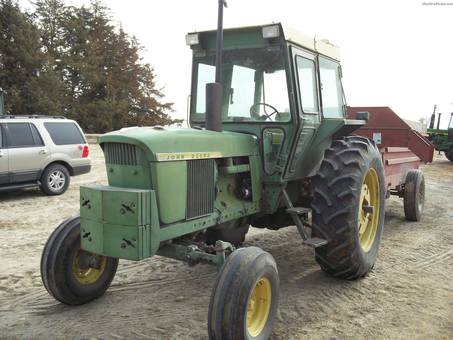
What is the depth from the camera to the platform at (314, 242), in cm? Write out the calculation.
Edge pixels: (302, 243), (327, 241)
Physical size across the line of sight ≈ 26.7 cm
Apparent size = √((327 - 302)² + (243 - 241)²) = 25 px
Focal length ≈ 500 px
Distance = focal length × physical size / apparent size = 500 × 26.7 / 25 = 534.0 cm
